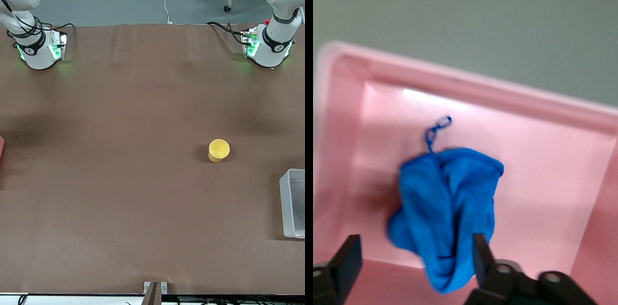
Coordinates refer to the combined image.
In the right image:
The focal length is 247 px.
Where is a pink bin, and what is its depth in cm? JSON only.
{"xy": [335, 126], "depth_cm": 21.2}
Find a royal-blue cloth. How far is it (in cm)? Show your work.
Pixel: (450, 210)
Edge pixels: (401, 195), (494, 215)
Span in the image = sqrt((494 - 401)^2 + (215 - 195)^2) = 95 px
True span ≈ 10.5 cm
Distance = focal length * true span / span in the image = 247 * 10.5 / 95 = 27.3 cm
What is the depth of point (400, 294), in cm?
26.8
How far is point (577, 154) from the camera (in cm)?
28.8
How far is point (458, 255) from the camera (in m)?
0.245
